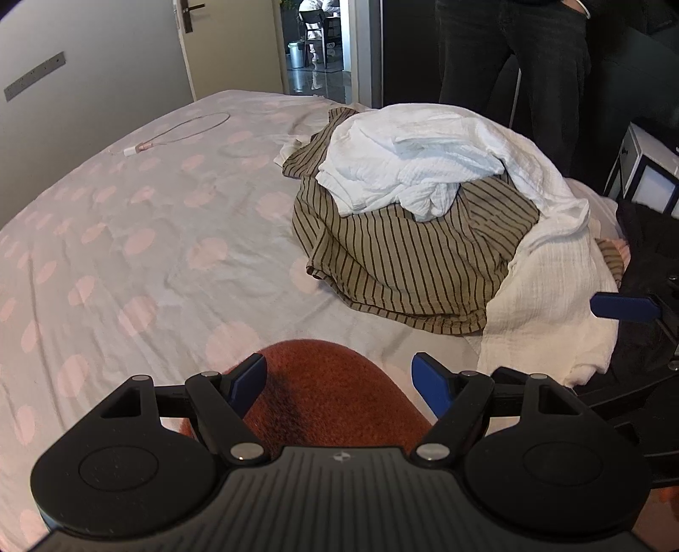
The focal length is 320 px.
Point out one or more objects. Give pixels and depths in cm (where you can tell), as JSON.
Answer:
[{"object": "thin cable", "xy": [178, 131]}, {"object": "olive striped shirt", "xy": [403, 259], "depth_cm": 40.3}, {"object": "white crinkled garment", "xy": [429, 166], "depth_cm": 40.6}, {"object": "rust-red fuzzy garment", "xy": [326, 399], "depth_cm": 14.8}, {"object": "white box", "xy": [649, 169]}]

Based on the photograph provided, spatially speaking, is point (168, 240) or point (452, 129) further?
point (168, 240)

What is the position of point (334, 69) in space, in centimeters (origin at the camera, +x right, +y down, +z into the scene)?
(-8.3, -268.9, 331.9)

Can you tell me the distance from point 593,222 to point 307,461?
57.5 cm

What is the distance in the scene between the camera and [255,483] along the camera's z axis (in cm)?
5.0

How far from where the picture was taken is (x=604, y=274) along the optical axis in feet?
1.05

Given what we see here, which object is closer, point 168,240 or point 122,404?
point 122,404

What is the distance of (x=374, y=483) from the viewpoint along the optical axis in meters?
0.05

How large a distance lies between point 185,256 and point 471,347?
17.25 inches

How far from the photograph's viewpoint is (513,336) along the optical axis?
333mm

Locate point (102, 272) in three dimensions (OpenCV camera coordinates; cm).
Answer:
(-43.1, -2.1, 45.4)

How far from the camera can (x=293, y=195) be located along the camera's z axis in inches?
21.89

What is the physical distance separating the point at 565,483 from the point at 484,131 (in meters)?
0.45

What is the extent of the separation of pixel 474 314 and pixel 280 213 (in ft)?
1.14

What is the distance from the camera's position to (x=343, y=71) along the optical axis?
3.20 metres

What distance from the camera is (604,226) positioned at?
1.558ft

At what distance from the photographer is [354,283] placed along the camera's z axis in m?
0.41
